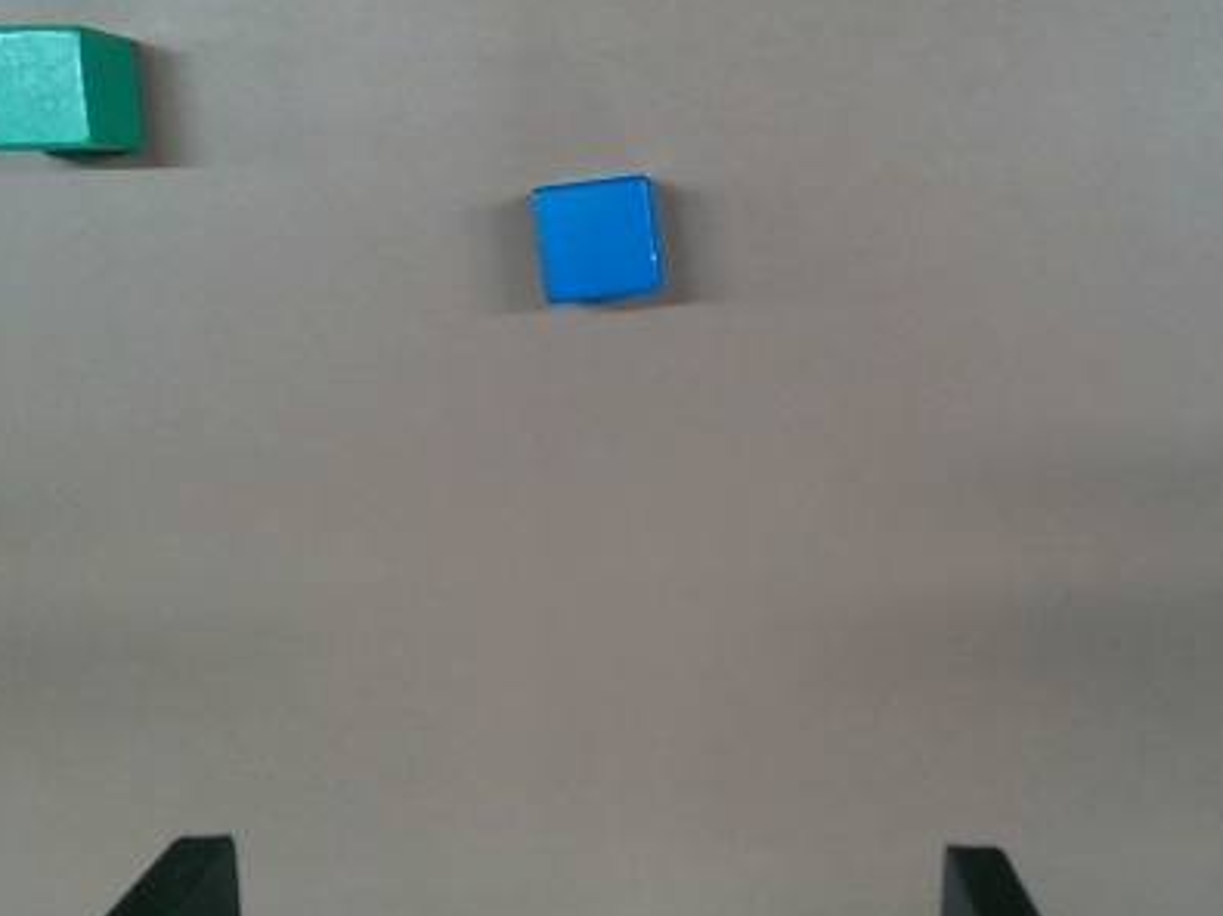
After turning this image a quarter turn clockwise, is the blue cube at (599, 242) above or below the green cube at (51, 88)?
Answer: below
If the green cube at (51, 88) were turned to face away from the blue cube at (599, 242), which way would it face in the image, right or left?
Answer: left
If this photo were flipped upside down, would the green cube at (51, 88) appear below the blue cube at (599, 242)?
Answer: yes
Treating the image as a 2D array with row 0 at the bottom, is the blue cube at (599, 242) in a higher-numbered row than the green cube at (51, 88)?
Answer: no
